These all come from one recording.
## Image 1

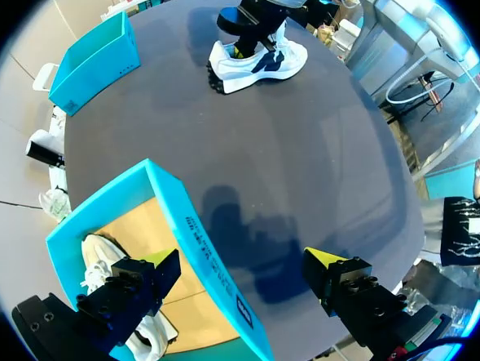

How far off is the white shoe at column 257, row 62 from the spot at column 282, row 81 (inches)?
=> 4.4
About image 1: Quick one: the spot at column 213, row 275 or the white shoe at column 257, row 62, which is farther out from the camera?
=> white shoe at column 257, row 62
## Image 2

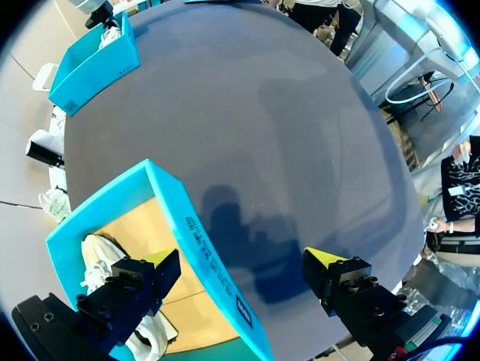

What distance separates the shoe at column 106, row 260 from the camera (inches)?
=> 8.8
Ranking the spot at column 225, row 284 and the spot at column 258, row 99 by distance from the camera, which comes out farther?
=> spot at column 258, row 99
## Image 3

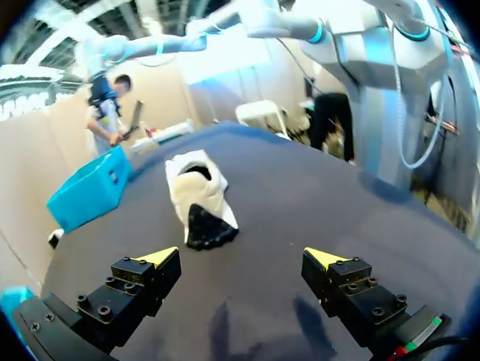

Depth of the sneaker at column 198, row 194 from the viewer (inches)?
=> 9.0
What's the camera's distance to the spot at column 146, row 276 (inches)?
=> 2.6
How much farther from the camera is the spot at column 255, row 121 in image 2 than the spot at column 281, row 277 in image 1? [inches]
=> 2.3
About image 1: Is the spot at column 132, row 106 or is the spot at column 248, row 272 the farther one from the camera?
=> spot at column 132, row 106
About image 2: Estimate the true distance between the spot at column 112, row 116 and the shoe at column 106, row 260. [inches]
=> 13.9
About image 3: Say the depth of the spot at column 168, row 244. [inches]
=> 11.2
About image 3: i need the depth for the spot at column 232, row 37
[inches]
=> 54.6
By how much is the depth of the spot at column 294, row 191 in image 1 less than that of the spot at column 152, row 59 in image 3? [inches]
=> 54.7
